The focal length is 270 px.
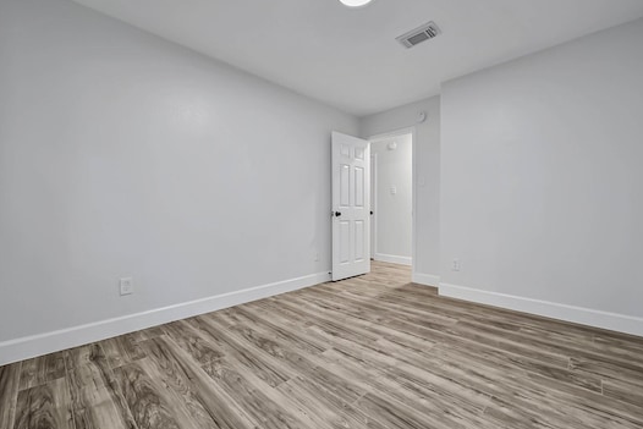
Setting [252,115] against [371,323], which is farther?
[252,115]

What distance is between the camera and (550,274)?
259 centimetres

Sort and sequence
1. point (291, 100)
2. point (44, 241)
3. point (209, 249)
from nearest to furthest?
point (44, 241)
point (209, 249)
point (291, 100)

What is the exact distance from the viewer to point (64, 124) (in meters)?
1.92

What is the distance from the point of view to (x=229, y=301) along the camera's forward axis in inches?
110

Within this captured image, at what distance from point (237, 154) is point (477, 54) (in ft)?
8.51

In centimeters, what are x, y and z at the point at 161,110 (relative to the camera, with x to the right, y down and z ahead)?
(-141, -91, 238)

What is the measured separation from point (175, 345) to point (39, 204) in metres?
1.35

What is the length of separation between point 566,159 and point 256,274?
3242 millimetres

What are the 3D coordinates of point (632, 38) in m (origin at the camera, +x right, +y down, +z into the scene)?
(2.48, -1.40, 2.25)

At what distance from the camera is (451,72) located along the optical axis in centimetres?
307

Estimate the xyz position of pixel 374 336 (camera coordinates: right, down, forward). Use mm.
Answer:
(414, 969, 2139)

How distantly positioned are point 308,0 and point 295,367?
2.54 meters

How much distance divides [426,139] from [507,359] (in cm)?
278

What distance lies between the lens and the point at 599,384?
5.13ft

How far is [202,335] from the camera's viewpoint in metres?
2.14

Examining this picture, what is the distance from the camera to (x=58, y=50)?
75.6 inches

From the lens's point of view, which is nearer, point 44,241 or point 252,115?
point 44,241

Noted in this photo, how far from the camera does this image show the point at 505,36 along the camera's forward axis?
2446 millimetres

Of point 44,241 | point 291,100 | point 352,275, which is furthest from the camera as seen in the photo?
point 352,275

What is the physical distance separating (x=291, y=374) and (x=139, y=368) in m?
0.96

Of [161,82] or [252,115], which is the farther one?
[252,115]

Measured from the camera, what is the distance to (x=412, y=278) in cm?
388
